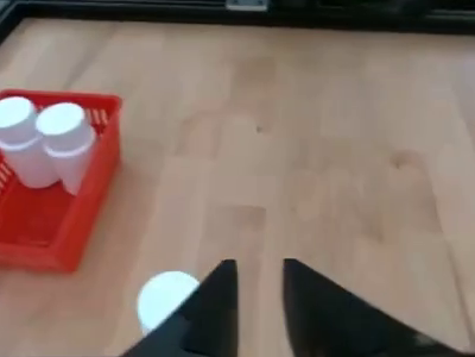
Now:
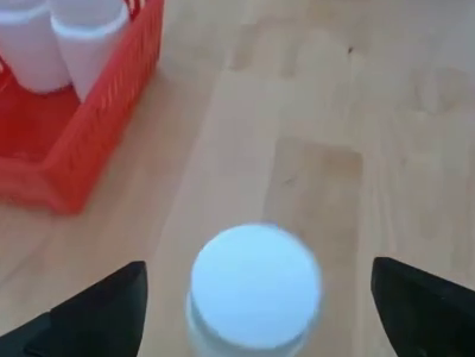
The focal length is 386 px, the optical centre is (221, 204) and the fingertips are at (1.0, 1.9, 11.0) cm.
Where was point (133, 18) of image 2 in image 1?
[100, 133]
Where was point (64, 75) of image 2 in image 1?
[55, 176]
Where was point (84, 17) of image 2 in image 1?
[68, 144]
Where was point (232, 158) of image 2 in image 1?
[176, 222]
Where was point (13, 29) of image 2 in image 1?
[18, 152]
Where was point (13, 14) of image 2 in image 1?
[18, 144]
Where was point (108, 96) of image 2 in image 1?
[87, 194]
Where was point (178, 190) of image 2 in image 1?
[140, 250]
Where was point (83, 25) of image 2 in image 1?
[67, 149]
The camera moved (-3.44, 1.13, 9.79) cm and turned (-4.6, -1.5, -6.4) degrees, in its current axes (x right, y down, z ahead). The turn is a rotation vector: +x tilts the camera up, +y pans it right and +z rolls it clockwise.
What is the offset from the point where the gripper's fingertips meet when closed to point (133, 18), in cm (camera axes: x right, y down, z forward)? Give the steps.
Same point in image 1: (100, 133)
Lens distortion: small
Without the rotation = (100, 133) rotated by (4.6, 1.5, 6.4) degrees = (119, 88)
Parallax in y = 88 − 18 = 70 px
Pixels from centre = 88 − 204 = -116 px
Depth = (focal length × move down − pixels from centre × move ahead) ÷ parallax = (386 × 1.13 − (-116) × 9.79) ÷ 70 = (436.18 − (-1135.64)) ÷ 70 = 1571.82 ÷ 70 = 22.5 cm
Right of the camera = (x − centre x) × depth ÷ focal length = (133 − 221) × 22.5 ÷ 386 = -5.1 cm
Down from the camera = (y − centre y) × depth ÷ focal length = (18 − 204) × 22.5 ÷ 386 = -10.8 cm
Offset = (right, down, depth) − fingertips = (-5.1, -10.8, 22.5) − (1.0, 1.9, 11.0) = (-6.1, -12.7, 11.5) cm
If I closed now, would that point be between the fingertips? no
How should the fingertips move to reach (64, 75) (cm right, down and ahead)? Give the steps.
Same point in image 1: (55, 176)
Lens distortion: small
Without the rotation = (55, 176) rotated by (4.6, 1.5, 6.4) degrees = (71, 127)
Parallax in y = 127 − 75 = 52 px
Pixels from centre = 127 − 204 = -77 px
Depth = (focal length × move down − pixels from centre × move ahead) ÷ parallax = (386 × 1.13 − (-77) × 9.79) ÷ 52 = (436.18 − (-753.83)) ÷ 52 = 1190.01 ÷ 52 = 22.9 cm
Right of the camera = (x − centre x) × depth ÷ focal length = (64 − 221) × 22.9 ÷ 386 = -9.3 cm
Down from the camera = (y − centre y) × depth ÷ focal length = (75 − 204) × 22.9 ÷ 386 = -7.7 cm
Offset = (right, down, depth) − fingertips = (-9.3, -7.7, 22.9) − (1.0, 1.9, 11.0) = (-10.3, -9.6, 11.9) cm
If I closed now, would that point be between the fingertips? no
